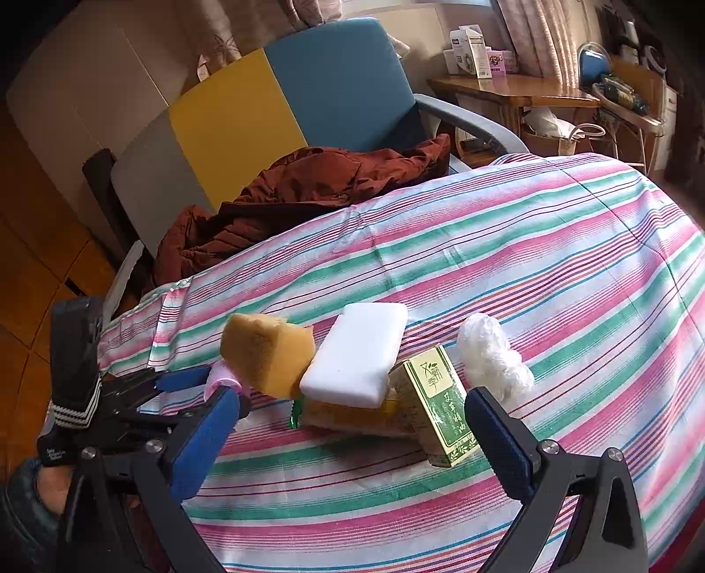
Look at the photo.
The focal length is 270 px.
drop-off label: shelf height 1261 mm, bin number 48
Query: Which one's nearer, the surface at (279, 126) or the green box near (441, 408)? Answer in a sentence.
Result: Looking at the surface at (279, 126) and the green box near (441, 408), the camera sits closer to the green box near (441, 408).
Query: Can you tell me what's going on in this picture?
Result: Black and blue gripper jaws reach toward a small pile of items, including a yellowish block, a white block and a green and cream box, on a striped cloth, with a chair and a wooden table behind.
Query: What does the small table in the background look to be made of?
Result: Wood
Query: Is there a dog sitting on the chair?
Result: No, there's no dog.
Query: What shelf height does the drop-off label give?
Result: 1261 mm
